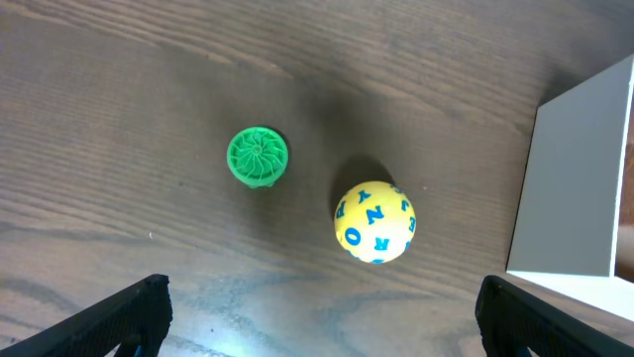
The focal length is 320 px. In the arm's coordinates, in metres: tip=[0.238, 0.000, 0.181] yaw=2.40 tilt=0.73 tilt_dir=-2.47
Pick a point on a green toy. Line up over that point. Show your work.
Green toy: pixel (259, 149)
Going straight down, the gripper lands at: (287, 273)
Offset right in the picture ≈ -0.028 m
Offset up in the picture ≈ 0.103 m
Picture right, in the arm's axes = (cos(yaw), sin(yaw)) = (cos(2.40), sin(2.40)) = (-0.737, 0.675)
Picture up, in the arm's axes = (-sin(yaw), cos(yaw)) = (-0.675, -0.737)
Move = offset right × picture right + offset up × picture up = -0.028 × (-0.737, 0.675) + 0.103 × (-0.675, -0.737) = (-0.049, -0.095) m
New position = tip + move = (0.238, 0.000) + (-0.049, -0.095) = (0.189, -0.095) m
Length of the move = √((-0.049)² + (-0.095)²) = 0.107 m
Lined up to begin with (within 0.02 m)? 0.107 ≥ 0.02, so no
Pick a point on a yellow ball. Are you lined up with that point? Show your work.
Yellow ball: pixel (374, 217)
Going straight down, the gripper lands at: (287, 273)
Offset right in the picture ≈ 0.061 m
Offset up in the picture ≈ 0.042 m
Picture right, in the arm's axes = (cos(yaw), sin(yaw)) = (cos(2.40), sin(2.40)) = (-0.737, 0.675)
Picture up, in the arm's axes = (-sin(yaw), cos(yaw)) = (-0.675, -0.737)
Move = offset right × picture right + offset up × picture up = 0.061 × (-0.737, 0.675) + 0.042 × (-0.675, -0.737) = (-0.073, 0.010) m
New position = tip + move = (0.238, 0.000) + (-0.073, 0.010) = (0.165, 0.010) m
Length of the move = √((-0.073)² + 0.010²) = 0.074 m
Lined up (within 0.02 m)? 0.074 ≥ 0.02, so no
